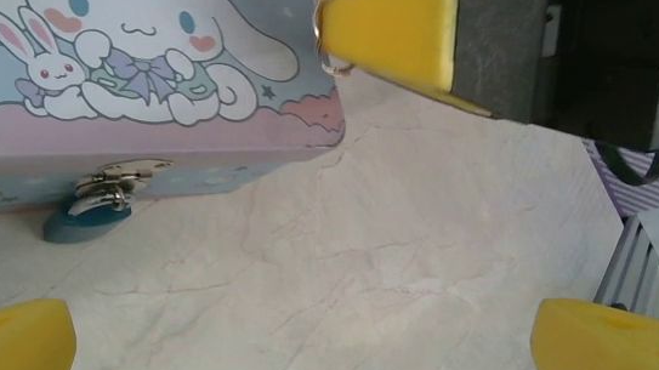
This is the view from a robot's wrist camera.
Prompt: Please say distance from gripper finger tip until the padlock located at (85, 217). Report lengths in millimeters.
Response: 104 mm.

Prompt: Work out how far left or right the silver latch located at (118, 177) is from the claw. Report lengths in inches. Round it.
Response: Left 2 in.

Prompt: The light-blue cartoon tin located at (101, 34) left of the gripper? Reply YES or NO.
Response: YES.

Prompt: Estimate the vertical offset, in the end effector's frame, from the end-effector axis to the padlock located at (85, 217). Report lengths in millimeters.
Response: Down 22 mm.

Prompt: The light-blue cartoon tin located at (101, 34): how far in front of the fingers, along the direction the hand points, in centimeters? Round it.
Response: 7 cm.

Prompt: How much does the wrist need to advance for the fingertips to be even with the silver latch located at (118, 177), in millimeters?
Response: 60 mm.

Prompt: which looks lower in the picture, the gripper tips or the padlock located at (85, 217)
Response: The gripper tips.

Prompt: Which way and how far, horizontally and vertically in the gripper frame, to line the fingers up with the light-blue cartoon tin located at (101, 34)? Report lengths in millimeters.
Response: Left 58 mm, up 41 mm.

